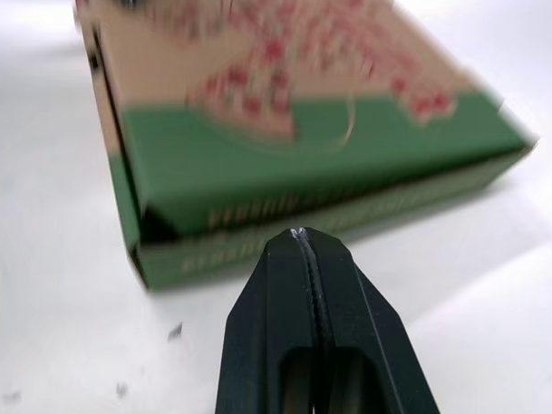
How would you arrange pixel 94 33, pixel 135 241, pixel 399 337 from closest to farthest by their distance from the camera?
pixel 399 337 → pixel 135 241 → pixel 94 33

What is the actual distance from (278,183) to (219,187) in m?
0.02

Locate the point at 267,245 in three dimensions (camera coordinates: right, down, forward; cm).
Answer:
(-0.2, 0.8, 7.9)

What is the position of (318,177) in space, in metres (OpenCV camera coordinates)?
(0.016, -0.011, 0.131)

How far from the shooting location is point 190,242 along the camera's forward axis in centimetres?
12.8

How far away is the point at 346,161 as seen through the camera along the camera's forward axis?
0.14 meters

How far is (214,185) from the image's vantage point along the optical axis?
0.12 meters

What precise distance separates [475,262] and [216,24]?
0.19m

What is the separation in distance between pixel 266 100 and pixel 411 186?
78mm

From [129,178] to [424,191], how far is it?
13.8 cm

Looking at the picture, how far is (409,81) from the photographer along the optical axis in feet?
0.62

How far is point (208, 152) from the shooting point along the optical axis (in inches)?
4.78

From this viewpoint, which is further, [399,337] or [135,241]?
[135,241]

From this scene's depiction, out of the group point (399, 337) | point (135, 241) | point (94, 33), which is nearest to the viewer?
point (399, 337)

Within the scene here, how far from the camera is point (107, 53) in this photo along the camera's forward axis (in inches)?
5.67

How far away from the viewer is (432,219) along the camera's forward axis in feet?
0.67

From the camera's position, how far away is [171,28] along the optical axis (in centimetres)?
16.4

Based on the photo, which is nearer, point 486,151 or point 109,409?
point 109,409

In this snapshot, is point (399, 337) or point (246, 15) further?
point (246, 15)

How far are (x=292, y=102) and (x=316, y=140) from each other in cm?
2.4

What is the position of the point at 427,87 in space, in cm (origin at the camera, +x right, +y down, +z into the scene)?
(8.2, -6.5, 19.1)

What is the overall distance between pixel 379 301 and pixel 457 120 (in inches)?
5.70

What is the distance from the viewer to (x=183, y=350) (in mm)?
145
